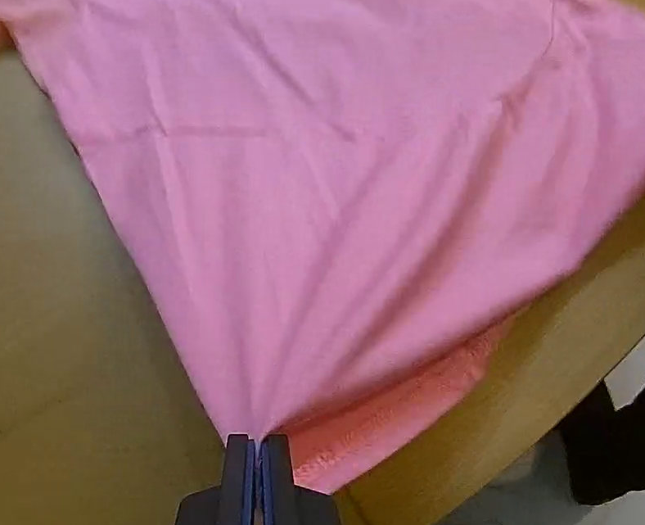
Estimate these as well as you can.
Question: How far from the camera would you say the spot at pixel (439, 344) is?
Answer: 207 mm

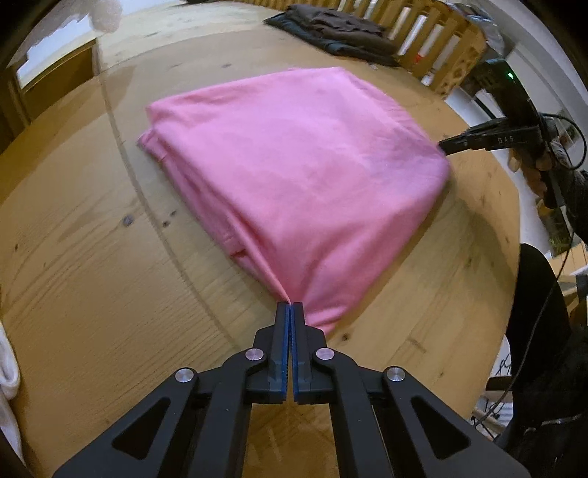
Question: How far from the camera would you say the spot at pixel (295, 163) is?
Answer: 170 mm

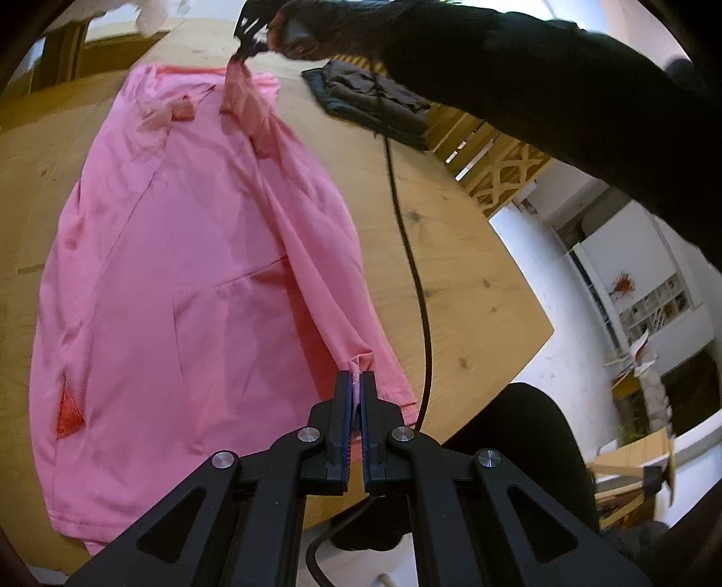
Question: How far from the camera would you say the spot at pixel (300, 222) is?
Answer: 198 mm

